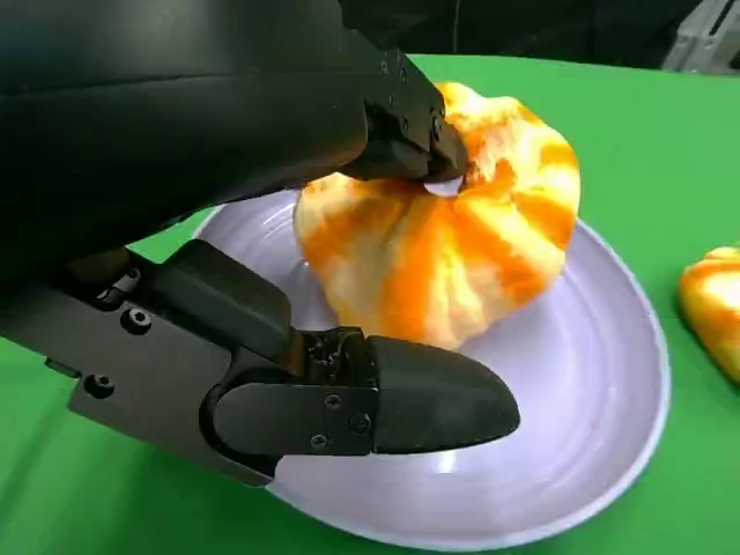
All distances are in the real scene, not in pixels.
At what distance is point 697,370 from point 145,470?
22.9 cm

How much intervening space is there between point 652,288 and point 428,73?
10.63 inches

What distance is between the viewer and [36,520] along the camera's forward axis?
0.141 meters

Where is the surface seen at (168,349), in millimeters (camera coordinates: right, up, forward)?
(-36, -12, 80)

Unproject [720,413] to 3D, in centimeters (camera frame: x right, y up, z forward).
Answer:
(14.4, -5.6, 18.7)

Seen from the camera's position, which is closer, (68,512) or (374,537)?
(374,537)

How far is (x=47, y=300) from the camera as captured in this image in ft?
0.238

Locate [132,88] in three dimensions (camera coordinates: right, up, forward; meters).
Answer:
(-0.030, 0.023, 0.055)

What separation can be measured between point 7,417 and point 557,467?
19.7cm

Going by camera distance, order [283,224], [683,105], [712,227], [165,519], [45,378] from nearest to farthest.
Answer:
1. [165,519]
2. [45,378]
3. [283,224]
4. [712,227]
5. [683,105]

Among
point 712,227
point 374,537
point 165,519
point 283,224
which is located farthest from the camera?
point 712,227

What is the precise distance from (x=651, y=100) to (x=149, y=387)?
474 millimetres

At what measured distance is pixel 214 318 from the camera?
86 mm

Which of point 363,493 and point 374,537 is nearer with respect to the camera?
point 374,537

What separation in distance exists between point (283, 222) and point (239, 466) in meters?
0.160

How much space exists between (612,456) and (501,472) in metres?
0.038

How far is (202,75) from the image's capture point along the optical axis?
2.40 inches

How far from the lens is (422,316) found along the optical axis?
0.149 m

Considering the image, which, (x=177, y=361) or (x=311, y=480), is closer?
(x=177, y=361)

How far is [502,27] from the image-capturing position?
0.721 metres

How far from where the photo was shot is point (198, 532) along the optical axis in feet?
0.463

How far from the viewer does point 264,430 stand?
87 mm

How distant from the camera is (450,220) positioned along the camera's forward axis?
151mm
